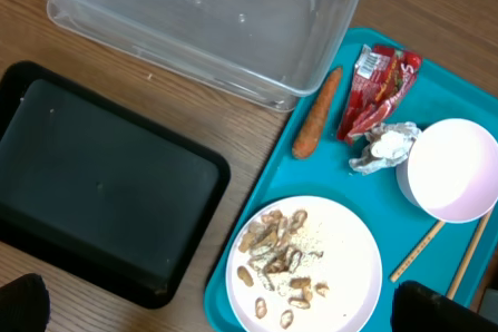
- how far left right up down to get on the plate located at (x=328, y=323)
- right 5.1 inches, down 11.5 inches
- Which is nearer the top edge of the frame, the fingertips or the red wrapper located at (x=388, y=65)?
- the red wrapper located at (x=388, y=65)
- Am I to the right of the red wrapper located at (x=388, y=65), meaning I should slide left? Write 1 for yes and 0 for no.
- 0
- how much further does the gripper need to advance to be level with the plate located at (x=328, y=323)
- 9.4 inches
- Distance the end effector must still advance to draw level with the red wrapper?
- 14.8 inches
